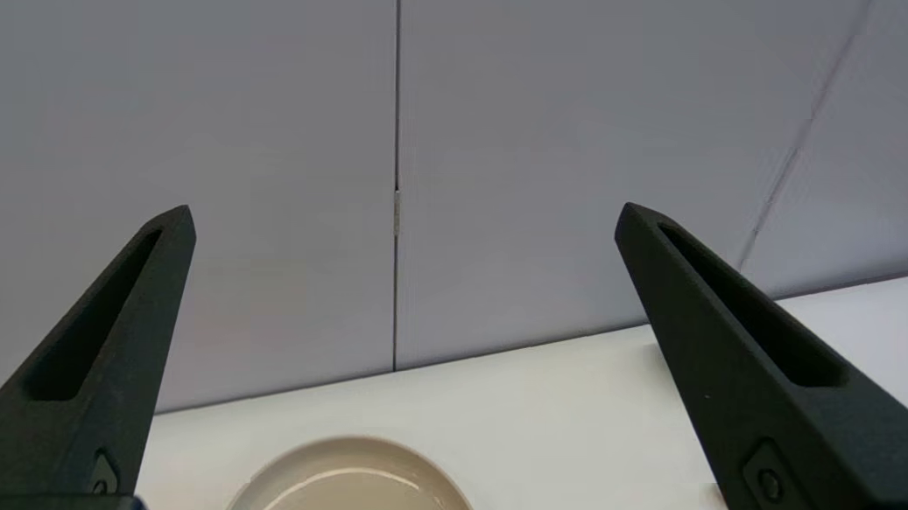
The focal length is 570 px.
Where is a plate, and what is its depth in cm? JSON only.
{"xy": [349, 495], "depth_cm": 49.5}
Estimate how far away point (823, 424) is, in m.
0.069
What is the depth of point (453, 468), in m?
0.521
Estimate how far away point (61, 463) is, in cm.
6.4
